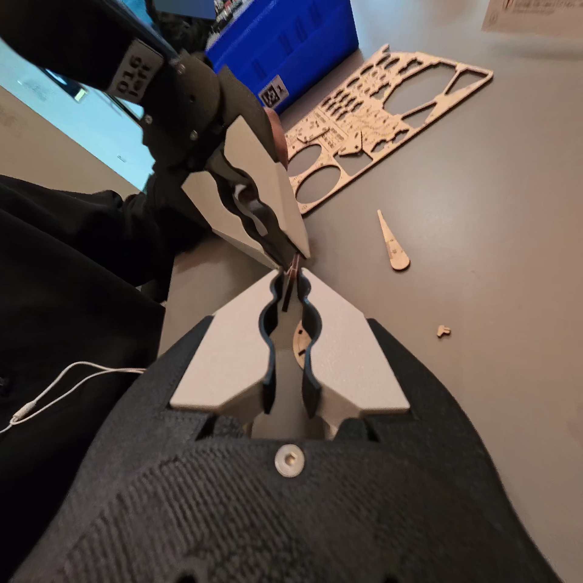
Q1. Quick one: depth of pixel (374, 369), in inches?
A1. 2.9 in.

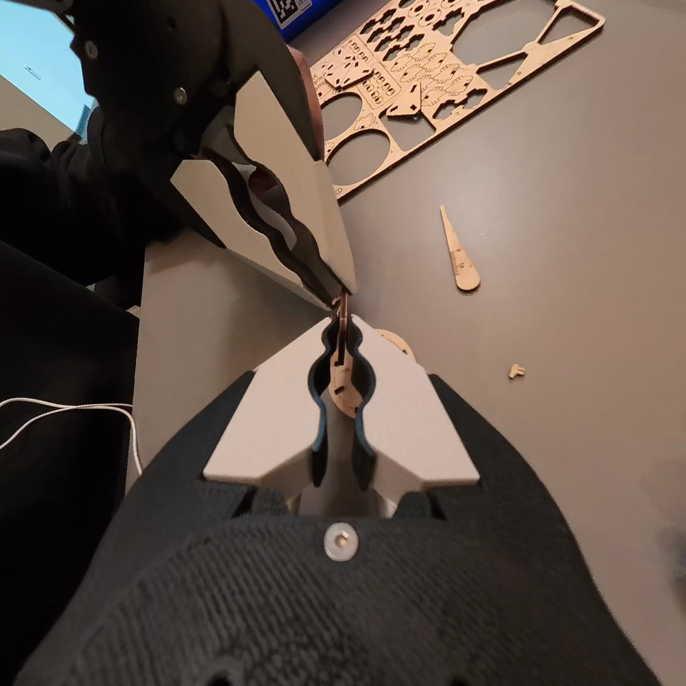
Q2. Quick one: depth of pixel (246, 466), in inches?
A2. 2.6 in.

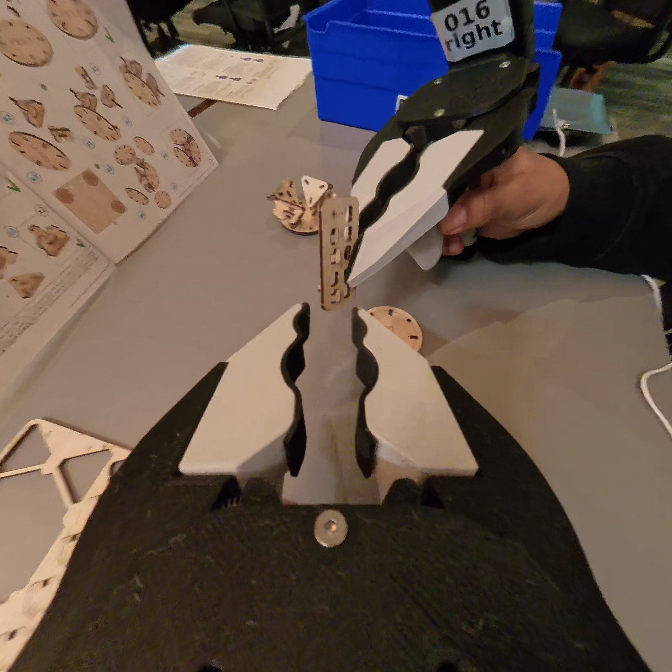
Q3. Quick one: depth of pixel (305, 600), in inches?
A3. 1.7 in.

